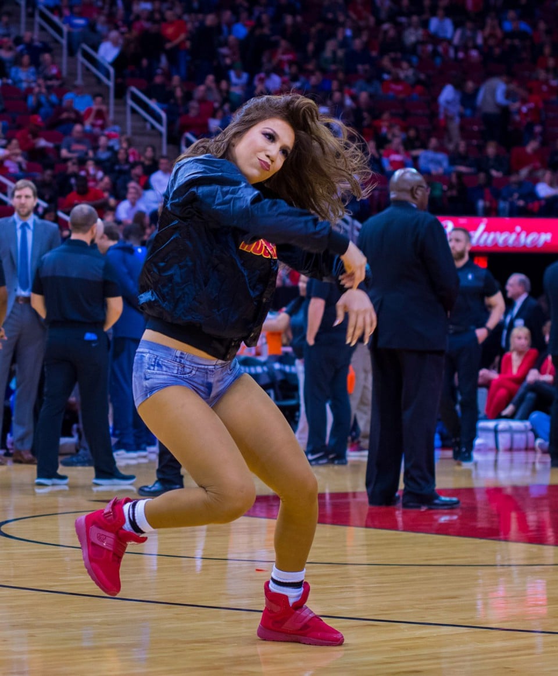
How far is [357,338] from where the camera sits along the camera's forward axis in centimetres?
306

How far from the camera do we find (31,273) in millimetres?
8945

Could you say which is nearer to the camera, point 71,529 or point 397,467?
point 71,529

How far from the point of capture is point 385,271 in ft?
21.3

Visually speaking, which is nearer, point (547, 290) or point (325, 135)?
point (325, 135)

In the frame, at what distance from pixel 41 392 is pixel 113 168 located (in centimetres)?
595

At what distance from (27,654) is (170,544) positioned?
2.17m

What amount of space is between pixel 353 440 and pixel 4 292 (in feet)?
15.9

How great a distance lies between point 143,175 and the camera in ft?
49.4

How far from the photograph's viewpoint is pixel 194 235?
10.4 feet

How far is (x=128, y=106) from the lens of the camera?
56.9 ft

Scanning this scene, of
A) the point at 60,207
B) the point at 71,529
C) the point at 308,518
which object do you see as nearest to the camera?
the point at 308,518

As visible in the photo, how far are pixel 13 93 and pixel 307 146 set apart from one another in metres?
13.2

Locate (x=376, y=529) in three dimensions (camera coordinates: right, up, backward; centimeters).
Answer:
(50, -98, -572)

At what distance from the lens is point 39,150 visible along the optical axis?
15039 mm

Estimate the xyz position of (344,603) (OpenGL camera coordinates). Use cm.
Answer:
(22, -91, -383)

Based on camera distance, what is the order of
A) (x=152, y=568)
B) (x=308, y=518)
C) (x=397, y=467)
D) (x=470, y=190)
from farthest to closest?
(x=470, y=190) → (x=397, y=467) → (x=152, y=568) → (x=308, y=518)

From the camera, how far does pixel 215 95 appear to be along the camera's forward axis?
18.0 m

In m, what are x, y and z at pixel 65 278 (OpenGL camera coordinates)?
(-1.42, 0.40, -7.41)

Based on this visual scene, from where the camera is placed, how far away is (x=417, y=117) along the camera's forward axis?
19.3 m

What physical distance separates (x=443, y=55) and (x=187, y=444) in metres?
19.2

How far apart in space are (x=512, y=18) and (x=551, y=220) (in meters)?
7.19

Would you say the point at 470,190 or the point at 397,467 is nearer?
the point at 397,467
